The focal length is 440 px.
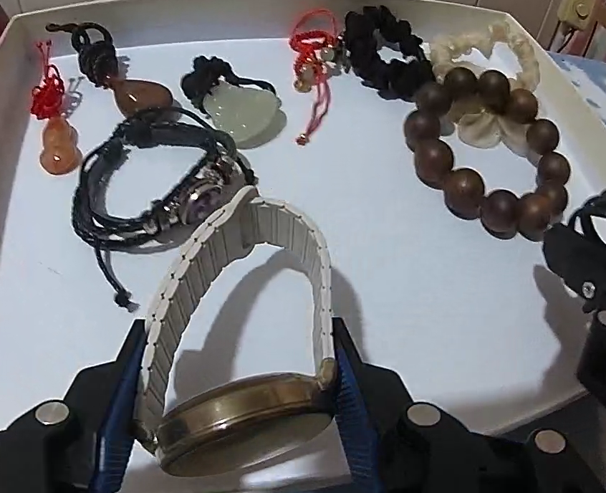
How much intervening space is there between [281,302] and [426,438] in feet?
0.306

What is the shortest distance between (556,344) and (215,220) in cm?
15.4

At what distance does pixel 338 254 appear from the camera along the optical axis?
0.176 metres

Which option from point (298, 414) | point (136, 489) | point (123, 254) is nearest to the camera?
point (298, 414)

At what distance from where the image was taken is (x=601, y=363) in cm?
9.1

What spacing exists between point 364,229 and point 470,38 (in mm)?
159

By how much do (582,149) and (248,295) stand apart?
221 millimetres

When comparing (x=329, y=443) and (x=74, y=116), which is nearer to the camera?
(x=329, y=443)

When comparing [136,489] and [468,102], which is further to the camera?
[468,102]

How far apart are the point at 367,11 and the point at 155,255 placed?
0.193 m

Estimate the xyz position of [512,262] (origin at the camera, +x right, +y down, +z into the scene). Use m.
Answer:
(0.097, 0.008, 0.188)

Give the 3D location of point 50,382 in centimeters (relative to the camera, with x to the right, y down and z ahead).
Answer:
(-8.5, 4.8, 12.9)

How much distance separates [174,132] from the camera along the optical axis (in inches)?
7.30

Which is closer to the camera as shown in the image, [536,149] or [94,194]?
[94,194]

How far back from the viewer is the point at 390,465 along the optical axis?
0.241 ft

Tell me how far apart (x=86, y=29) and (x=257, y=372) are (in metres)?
0.195

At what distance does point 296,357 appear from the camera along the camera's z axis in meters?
0.151

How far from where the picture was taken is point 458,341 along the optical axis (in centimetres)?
16.4

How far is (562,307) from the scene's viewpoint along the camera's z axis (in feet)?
0.590

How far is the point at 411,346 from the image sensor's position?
0.526ft

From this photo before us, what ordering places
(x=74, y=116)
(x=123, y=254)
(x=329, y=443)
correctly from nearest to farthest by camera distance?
1. (x=329, y=443)
2. (x=123, y=254)
3. (x=74, y=116)

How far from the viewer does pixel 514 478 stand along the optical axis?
7.0cm

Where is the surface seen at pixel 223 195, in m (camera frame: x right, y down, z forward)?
(-0.031, -0.020, 0.173)
